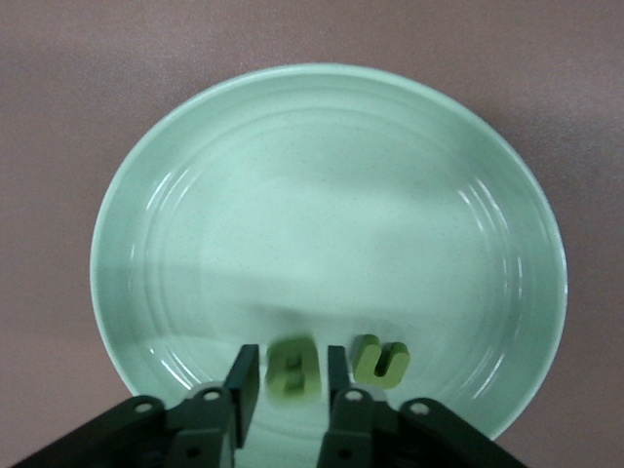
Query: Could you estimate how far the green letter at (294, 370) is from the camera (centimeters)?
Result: 17.5 cm
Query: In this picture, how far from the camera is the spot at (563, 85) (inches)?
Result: 5.9 in
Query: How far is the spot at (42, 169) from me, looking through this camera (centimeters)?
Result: 17.7 cm
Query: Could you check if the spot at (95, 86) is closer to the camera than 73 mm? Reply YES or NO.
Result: NO
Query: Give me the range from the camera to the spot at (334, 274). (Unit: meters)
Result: 0.177 m
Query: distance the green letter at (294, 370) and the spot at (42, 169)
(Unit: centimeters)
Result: 15.3 cm
